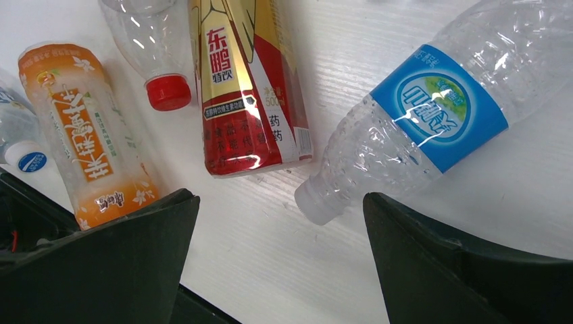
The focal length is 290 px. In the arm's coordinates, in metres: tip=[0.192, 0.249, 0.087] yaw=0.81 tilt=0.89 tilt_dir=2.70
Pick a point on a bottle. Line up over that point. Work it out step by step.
Bottle: at (478, 77)
Where the gripper would land: (303, 186)
Offset right in the image ≈ 0.091 m
Offset up in the image ≈ 0.059 m
Image right, in the arm's axes = (cos(yaw), sin(yaw)) = (cos(0.81), sin(0.81)) = (0.689, 0.724)
Image up, in the arm's axes = (-sin(yaw), cos(yaw)) = (-0.724, 0.689)
Move = offset right * image right + offset up * image up = 0.091 * (0.689, 0.724) + 0.059 * (-0.724, 0.689) = (0.020, 0.107) m
Goal = tip + move = (0.192, 0.249) + (0.020, 0.107) = (0.212, 0.356) m
Length of the move = sqrt(0.020^2 + 0.107^2) = 0.109 m
Lined up already (within 0.02 m)? 0.109 >= 0.02, so no
